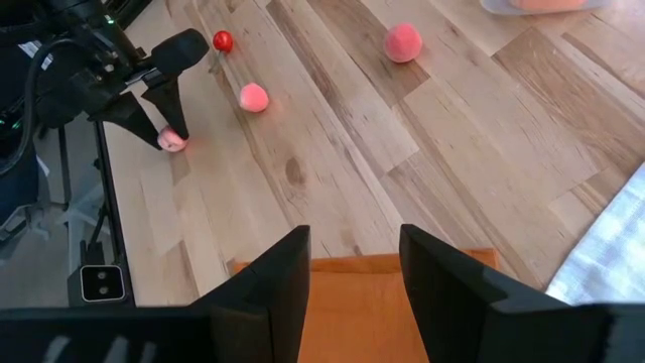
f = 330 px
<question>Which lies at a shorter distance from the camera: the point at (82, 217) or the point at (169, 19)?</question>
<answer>point at (169, 19)</answer>
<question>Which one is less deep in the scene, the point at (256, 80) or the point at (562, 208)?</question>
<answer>point at (562, 208)</answer>
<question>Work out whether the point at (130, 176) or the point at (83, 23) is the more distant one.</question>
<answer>point at (130, 176)</answer>
